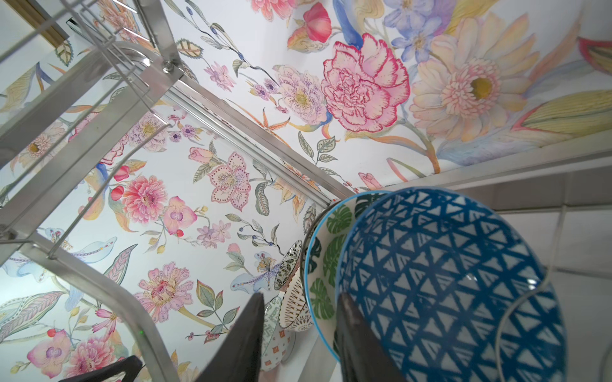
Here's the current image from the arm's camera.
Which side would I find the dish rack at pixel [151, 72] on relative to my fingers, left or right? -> Left.
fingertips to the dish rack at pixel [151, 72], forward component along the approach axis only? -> 0.184 metres.
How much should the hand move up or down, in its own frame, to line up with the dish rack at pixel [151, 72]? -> Up 0.082 metres.
